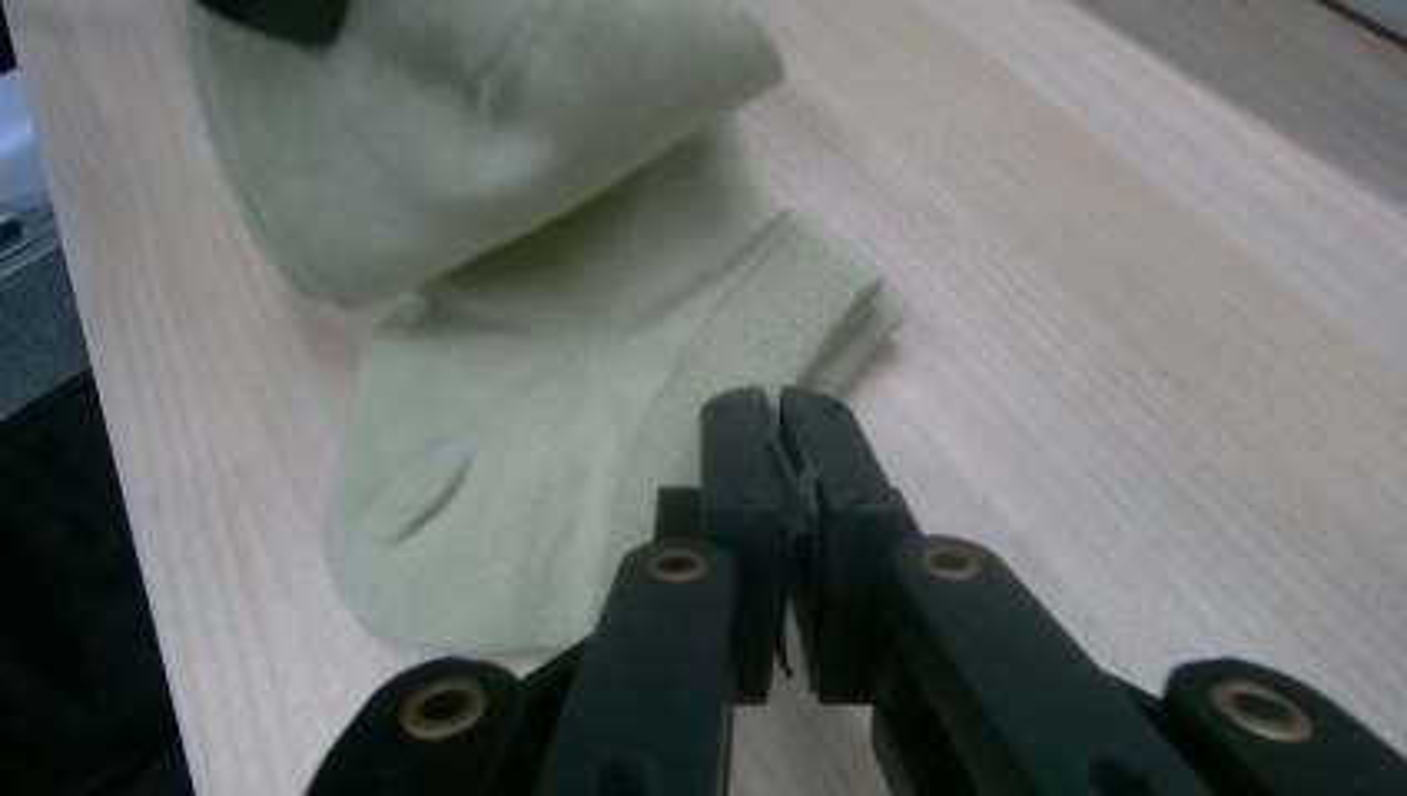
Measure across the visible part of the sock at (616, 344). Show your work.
Actual span ~ 9.8 cm
Endpoints: (354, 604), (767, 196)
Span in pixels = sqrt((767 - 354)**2 + (604 - 196)**2) = 581 px
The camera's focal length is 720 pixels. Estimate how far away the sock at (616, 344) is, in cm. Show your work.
Distance = focal length * actual span / span in pixels = 720 * 9.8 / 581 = 12.1 cm
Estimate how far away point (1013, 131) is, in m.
0.141
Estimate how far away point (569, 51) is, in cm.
9.7
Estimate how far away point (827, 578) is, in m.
0.071
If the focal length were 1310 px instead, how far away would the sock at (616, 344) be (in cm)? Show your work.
Distance = focal length * actual span / span in pixels = 1310 * 9.8 / 581 = 22.1 cm
